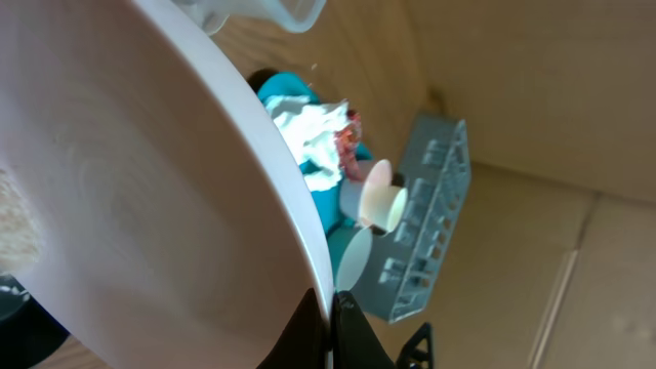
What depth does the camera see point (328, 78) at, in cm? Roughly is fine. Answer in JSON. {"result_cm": 43}
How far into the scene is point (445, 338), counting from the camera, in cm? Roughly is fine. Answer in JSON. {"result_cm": 114}
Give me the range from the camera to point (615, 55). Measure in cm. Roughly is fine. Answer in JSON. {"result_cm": 51}
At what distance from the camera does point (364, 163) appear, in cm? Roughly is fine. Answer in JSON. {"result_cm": 54}
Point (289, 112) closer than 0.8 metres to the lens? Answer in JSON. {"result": true}
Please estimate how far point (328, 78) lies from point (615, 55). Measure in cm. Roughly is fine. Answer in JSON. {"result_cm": 45}
